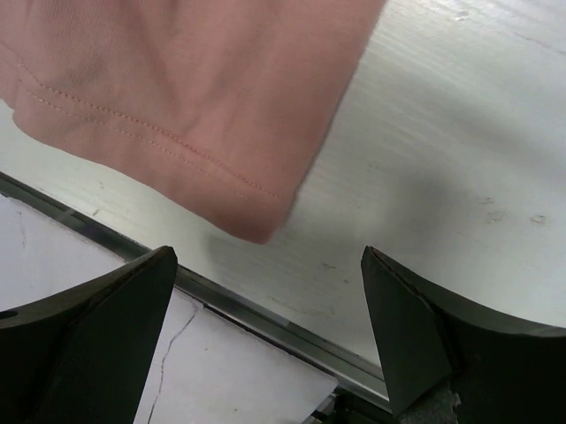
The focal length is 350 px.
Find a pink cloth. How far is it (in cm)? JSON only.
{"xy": [207, 99], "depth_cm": 14.2}
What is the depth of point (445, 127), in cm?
12.2
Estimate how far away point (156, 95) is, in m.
0.146
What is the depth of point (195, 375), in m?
0.227
